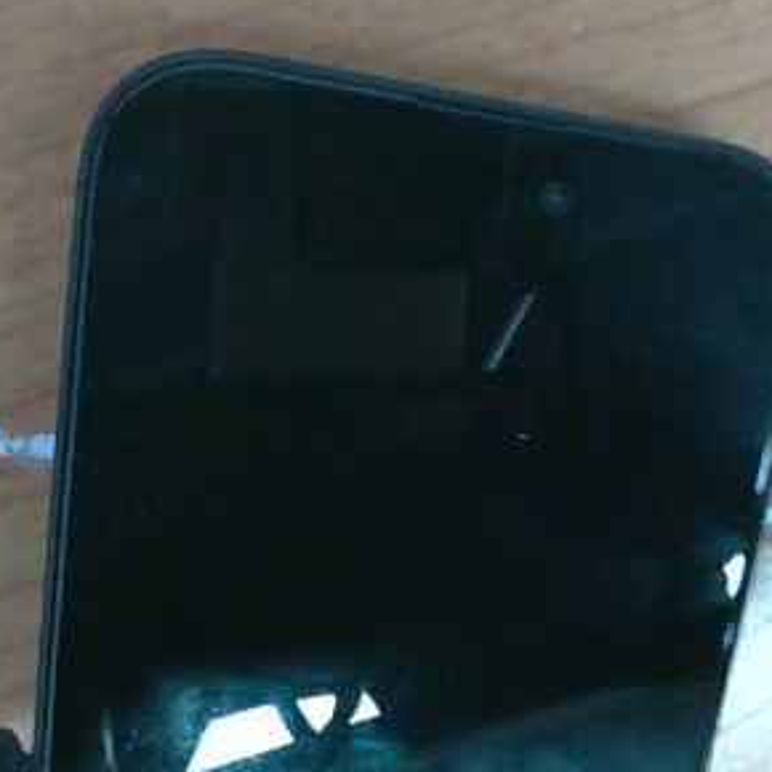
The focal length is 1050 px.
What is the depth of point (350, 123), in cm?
9.6
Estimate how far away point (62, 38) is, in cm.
9.8
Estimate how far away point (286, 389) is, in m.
0.100
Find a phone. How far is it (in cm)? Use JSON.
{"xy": [432, 363], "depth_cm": 10.2}
